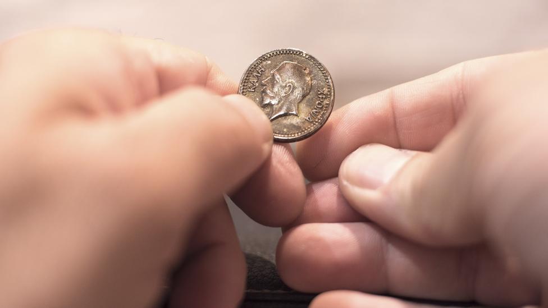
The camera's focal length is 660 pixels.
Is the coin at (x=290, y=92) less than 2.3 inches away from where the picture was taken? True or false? false
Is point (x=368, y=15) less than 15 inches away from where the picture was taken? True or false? true
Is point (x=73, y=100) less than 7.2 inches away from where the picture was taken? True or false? true
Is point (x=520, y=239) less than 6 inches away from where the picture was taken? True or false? true
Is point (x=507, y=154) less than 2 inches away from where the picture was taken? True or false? false
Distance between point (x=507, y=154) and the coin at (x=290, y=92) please About 5.8 centimeters, straight-line.
